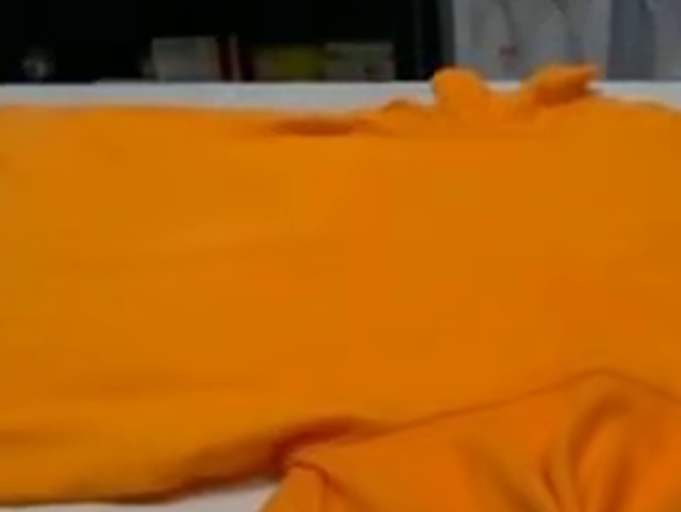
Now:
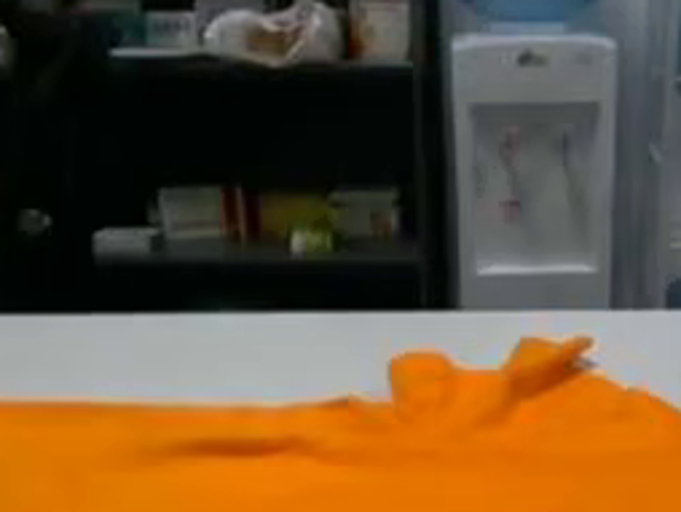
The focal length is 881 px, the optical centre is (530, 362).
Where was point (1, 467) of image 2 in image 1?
[84, 174]
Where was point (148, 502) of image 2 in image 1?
[224, 194]
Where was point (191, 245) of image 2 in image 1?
hidden
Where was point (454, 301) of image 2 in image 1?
hidden
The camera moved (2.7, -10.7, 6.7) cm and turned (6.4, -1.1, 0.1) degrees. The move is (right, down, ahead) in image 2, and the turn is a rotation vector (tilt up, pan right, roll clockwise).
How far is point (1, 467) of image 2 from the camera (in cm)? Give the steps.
Same point in image 1: (84, 174)
Lens distortion: small
Without the rotation = (84, 174) rotated by (-6.4, 1.1, -0.1) degrees = (112, 277)
Parallax in y = 277 - 467 = -190 px
Pixels from centre = 277 - 362 = -85 px
Depth = (focal length * move down - pixels from centre * move ahead) / parallax = (881 * (-10.7) - (-85) * 6.7) / (-190) = (-9426.7 - (-569.5)) / (-190) = -8857.2 / (-190) = 46.6 cm
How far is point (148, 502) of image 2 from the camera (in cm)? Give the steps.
Same point in image 1: (224, 194)
Lens distortion: small
Without the rotation = (224, 194) rotated by (-6.4, 1.1, -0.1) degrees = (247, 296)
Parallax in y = 296 - 502 = -206 px
Pixels from centre = 296 - 362 = -66 px
Depth = (focal length * move down - pixels from centre * move ahead) / parallax = (881 * (-10.7) - (-66) * 6.7) / (-206) = (-9426.7 - (-442.2)) / (-206) = -8984.5 / (-206) = 43.6 cm
